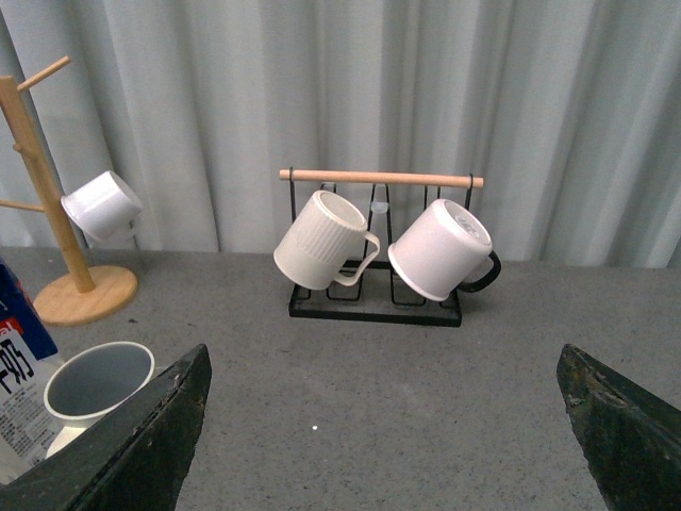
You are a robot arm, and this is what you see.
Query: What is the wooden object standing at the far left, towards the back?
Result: A mug stand with pegs
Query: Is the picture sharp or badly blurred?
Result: The picture is mostly sharp, with the objects clearly visible.
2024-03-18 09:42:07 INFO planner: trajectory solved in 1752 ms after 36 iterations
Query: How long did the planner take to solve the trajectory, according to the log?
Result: 1752 ms
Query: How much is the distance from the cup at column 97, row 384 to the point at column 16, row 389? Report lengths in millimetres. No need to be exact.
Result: 62 millimeters
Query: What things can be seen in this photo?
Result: Mugs, a black rack, a wooden mug stand, a carton-like package, a curtain and gripper fingers
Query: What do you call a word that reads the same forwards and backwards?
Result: A palindrome
